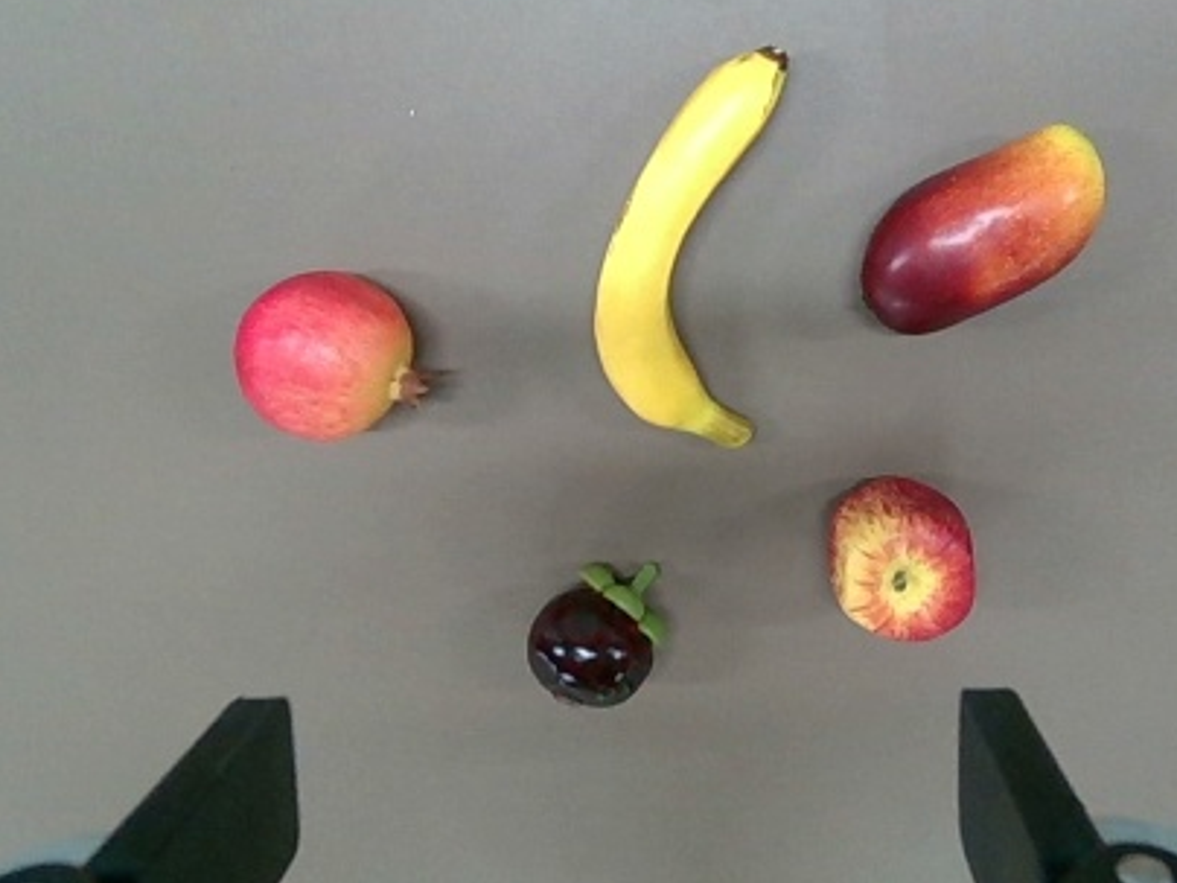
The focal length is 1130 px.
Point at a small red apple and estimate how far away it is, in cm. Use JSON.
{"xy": [901, 549], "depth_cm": 50.9}
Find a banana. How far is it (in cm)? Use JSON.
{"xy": [648, 365], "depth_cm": 52.7}
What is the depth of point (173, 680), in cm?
60.1
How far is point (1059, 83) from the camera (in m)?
0.53
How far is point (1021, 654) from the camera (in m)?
0.58
